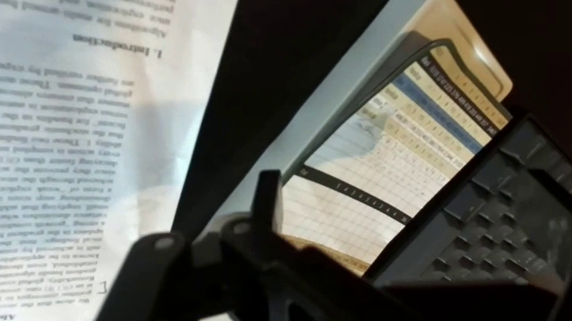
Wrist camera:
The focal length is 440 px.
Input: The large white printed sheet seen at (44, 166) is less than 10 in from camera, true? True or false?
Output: True.
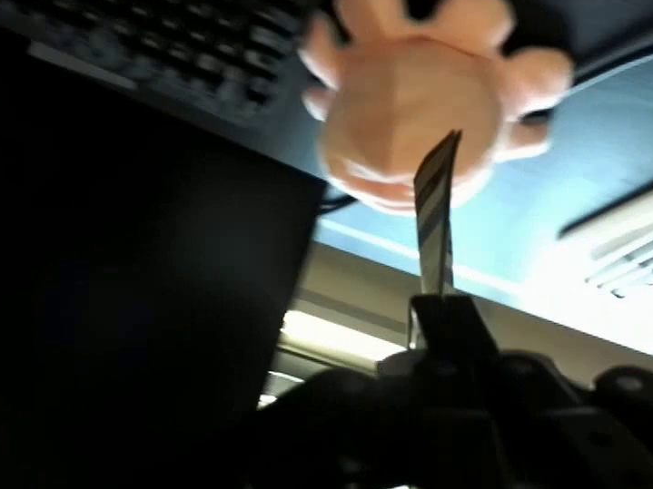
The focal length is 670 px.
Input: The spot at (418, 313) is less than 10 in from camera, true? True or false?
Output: True.
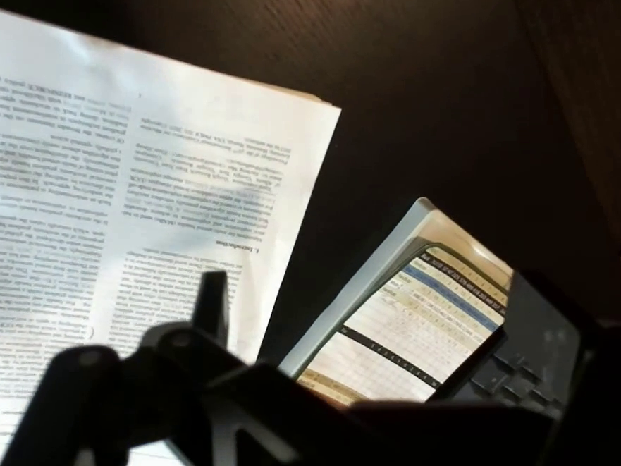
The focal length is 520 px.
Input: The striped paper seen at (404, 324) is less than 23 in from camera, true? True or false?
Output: True.
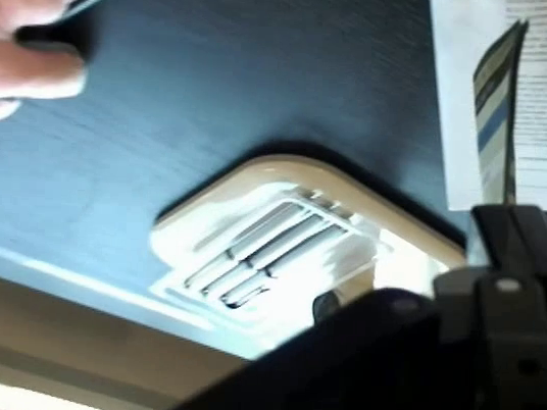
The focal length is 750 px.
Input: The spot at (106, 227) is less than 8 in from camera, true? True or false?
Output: False.
